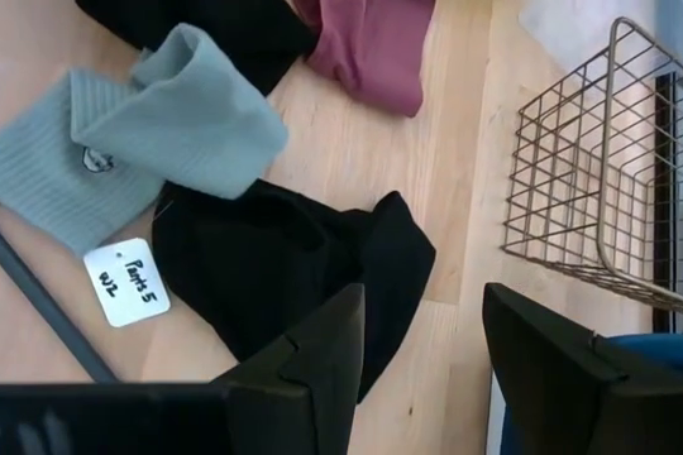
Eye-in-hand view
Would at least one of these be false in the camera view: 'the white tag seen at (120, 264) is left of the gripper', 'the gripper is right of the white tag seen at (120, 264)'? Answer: no
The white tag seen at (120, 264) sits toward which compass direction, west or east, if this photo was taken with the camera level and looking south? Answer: east
